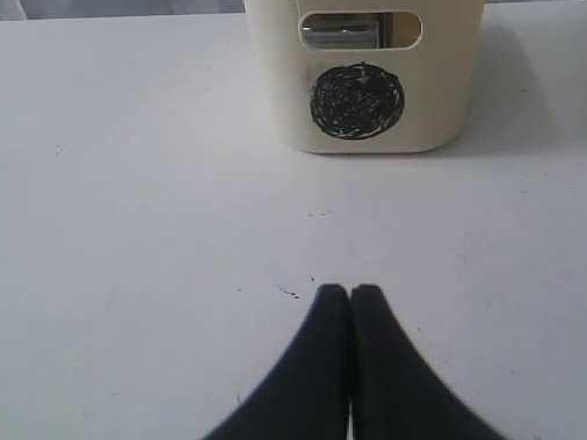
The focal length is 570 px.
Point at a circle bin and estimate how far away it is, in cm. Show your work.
Location: (393, 98)
Edge pixels: (252, 37), (478, 37)
Span in pixels = 478 - 252 = 226 px
Real span ~ 15.7 cm
Distance from the camera = focal length * real span / span in pixels = 570 * 15.7 / 226 = 39.6 cm
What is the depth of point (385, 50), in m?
0.378
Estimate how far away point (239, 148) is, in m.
0.459
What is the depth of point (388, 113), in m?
0.413
